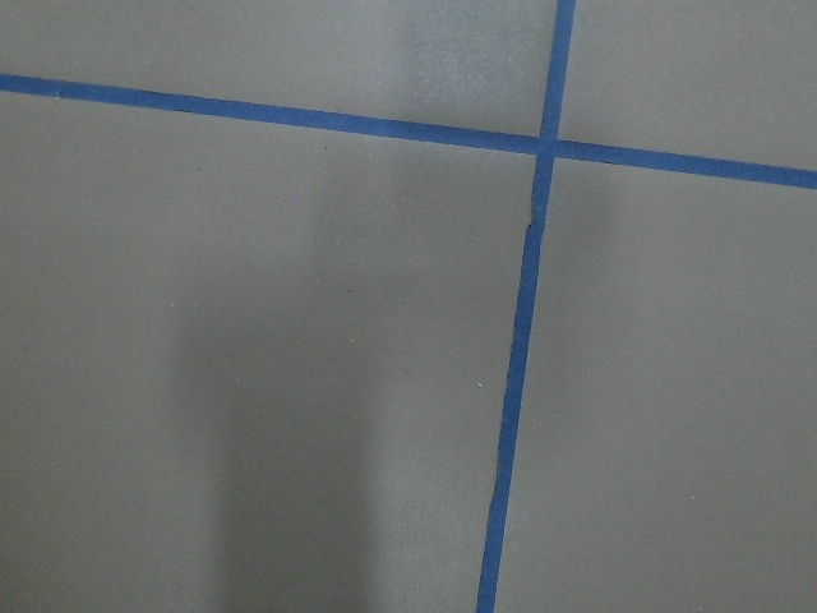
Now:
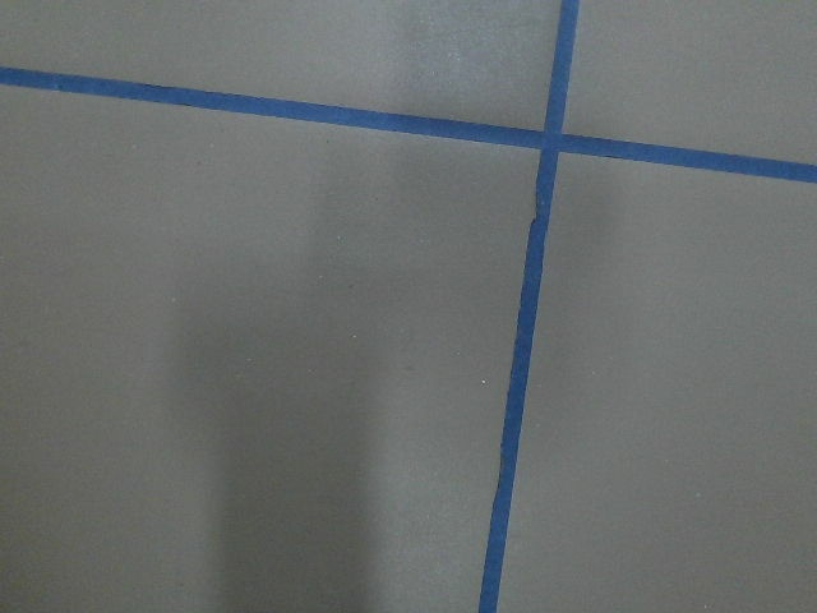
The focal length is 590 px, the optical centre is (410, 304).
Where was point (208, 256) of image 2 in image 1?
[208, 260]
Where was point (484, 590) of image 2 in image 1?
[481, 592]
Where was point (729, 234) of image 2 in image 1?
[723, 239]
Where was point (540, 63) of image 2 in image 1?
[536, 69]
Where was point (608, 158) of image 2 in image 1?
[603, 164]
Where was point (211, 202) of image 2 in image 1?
[210, 207]
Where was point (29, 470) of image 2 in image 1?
[30, 473]
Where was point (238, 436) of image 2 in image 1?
[237, 439]
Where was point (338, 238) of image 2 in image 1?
[337, 243]
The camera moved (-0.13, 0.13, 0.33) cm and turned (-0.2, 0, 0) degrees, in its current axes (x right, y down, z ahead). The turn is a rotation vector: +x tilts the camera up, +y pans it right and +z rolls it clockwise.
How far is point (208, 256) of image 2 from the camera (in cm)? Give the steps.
Match in image 1: (208, 260)
Lens distortion: small
Corrected for the turn = (208, 260) rotated by (0.2, 0, 0) degrees = (208, 258)
Disparity in y = 258 − 256 = 2 px, too small to triangulate
Depth by eye ≈ 34.4 cm
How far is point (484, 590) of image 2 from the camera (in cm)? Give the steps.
Match in image 1: (481, 592)
Lens distortion: small
Corrected for the turn = (481, 592) rotated by (0.2, 0, 0) degrees = (481, 589)
Disparity in x = 481 − 484 = -3 px, too small to triangulate
Depth by eye ≈ 34.4 cm
